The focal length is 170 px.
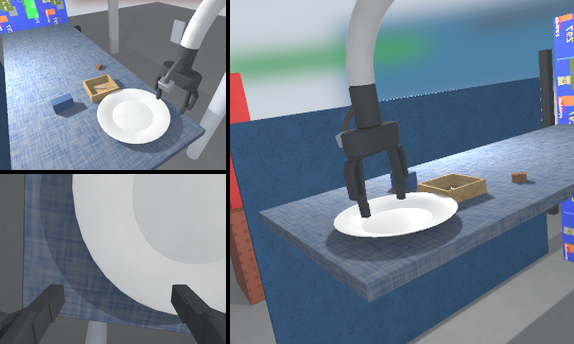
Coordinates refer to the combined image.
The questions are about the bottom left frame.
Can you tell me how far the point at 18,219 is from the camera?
895 mm

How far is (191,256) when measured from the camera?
18.6 cm

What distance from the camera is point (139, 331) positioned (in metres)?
1.12

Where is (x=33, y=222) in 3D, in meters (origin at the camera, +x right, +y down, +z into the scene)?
(-0.083, -0.038, 0.176)

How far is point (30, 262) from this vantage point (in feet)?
0.62

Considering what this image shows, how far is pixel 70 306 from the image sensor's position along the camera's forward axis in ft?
0.68

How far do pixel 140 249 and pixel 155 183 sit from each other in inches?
2.58

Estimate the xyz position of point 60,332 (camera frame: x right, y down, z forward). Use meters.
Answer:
(-0.348, 0.481, 1.110)

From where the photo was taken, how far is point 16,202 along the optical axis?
34.25 inches

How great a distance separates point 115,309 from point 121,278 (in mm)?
54

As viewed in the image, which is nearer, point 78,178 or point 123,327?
point 78,178

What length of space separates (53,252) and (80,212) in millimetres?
60

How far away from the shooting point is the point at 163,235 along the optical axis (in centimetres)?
17.8

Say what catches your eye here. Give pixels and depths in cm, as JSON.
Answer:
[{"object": "plate", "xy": [156, 233], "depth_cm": 17.8}]

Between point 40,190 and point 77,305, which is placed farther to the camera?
point 77,305

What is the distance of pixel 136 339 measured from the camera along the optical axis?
113.9cm

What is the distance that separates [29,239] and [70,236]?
4.4 centimetres

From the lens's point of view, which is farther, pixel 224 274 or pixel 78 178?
pixel 224 274
